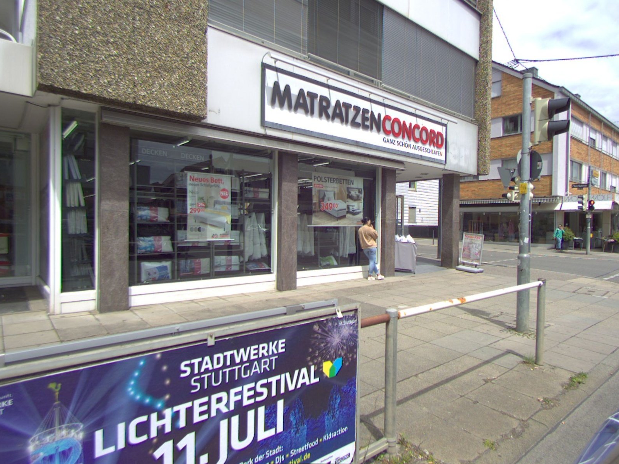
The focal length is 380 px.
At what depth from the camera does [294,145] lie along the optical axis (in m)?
7.54

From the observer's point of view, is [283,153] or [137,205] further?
[283,153]

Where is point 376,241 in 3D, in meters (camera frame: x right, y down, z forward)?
(1.62, 0.21, 9.26)

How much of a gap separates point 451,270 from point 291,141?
252 inches

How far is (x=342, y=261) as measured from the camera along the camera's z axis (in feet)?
35.2

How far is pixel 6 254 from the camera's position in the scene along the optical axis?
290 inches

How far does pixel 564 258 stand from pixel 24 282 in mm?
19419

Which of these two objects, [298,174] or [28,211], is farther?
[298,174]

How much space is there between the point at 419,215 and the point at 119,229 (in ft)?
105

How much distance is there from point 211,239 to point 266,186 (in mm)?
2043

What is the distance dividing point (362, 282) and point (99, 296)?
5.25 metres

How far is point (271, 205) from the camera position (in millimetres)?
8074

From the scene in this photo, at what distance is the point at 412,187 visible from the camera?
3449cm

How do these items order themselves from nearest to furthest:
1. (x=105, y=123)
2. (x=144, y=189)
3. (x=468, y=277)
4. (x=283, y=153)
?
(x=105, y=123)
(x=144, y=189)
(x=283, y=153)
(x=468, y=277)

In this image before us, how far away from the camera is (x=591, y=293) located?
8406 millimetres

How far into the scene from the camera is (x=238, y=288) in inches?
289

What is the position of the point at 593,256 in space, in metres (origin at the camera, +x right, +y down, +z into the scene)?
(14.00, 1.14, 18.84)

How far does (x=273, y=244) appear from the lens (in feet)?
26.0

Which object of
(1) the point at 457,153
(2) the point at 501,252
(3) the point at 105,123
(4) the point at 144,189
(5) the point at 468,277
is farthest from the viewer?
(2) the point at 501,252

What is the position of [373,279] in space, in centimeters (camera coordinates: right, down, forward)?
(155, 109, 920)

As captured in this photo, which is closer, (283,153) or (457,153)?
(283,153)

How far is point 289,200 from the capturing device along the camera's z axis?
306 inches

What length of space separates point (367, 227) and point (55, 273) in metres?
6.28
